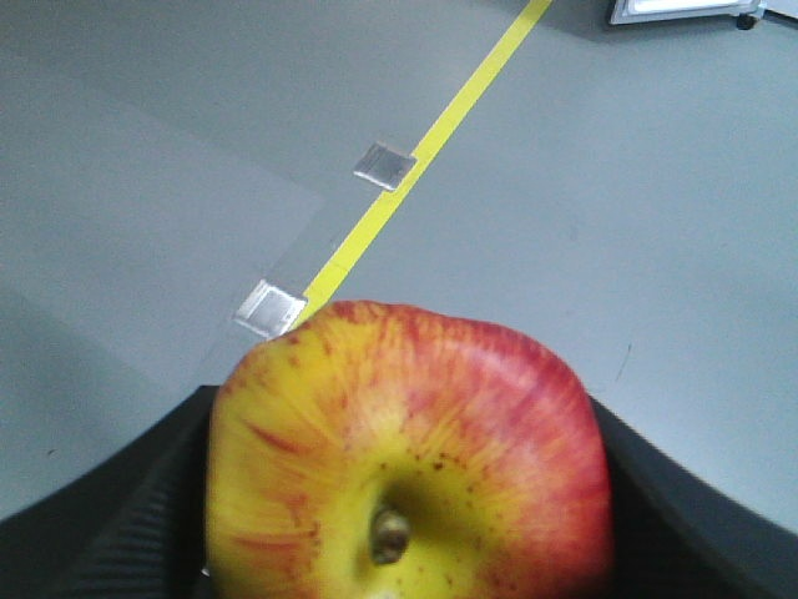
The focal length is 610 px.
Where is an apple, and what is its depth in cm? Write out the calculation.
Position in the image: (408, 452)
Opposite edges: (210, 449), (602, 449)
Apparent size = 602 - 210 = 392 px
Actual size ~ 6.2 cm
Distance from the camera = focal length * actual size / apparent size = 610 * 6.2 / 392 = 9.6 cm
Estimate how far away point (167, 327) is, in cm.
127.7
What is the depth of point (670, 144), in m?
1.482
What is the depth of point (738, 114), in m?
1.522
